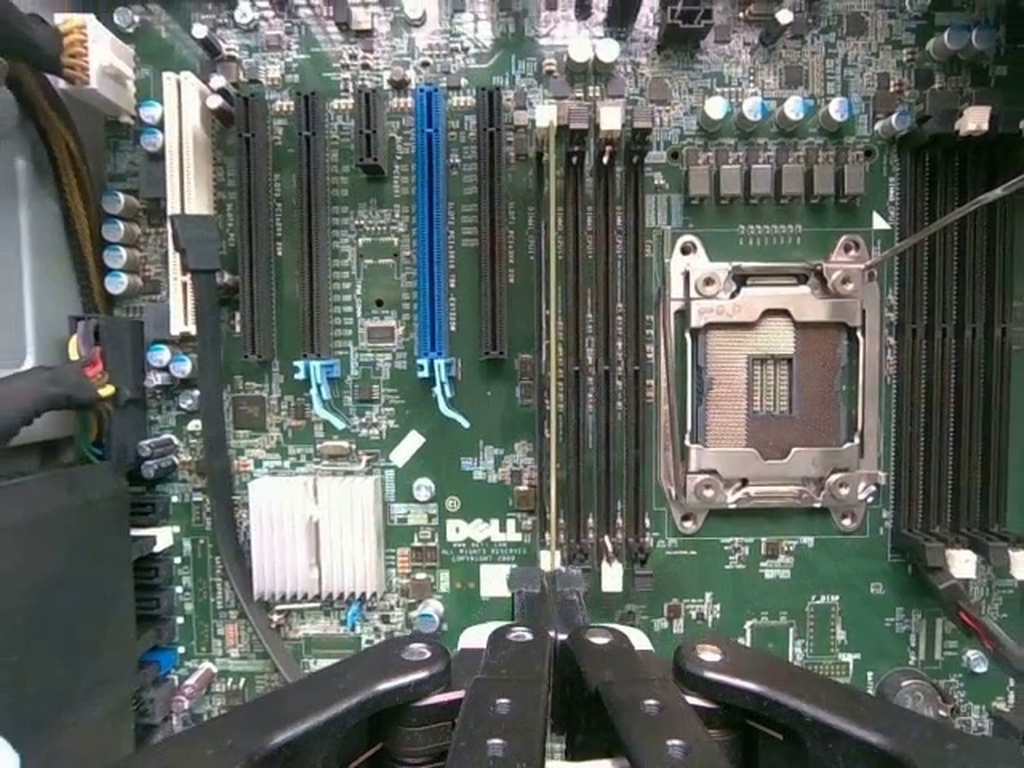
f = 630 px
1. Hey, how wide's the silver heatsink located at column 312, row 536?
Approx. 2 inches.
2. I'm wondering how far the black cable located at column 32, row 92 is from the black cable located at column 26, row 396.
Approx. 4 inches.
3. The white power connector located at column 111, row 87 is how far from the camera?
Approx. 8 inches.
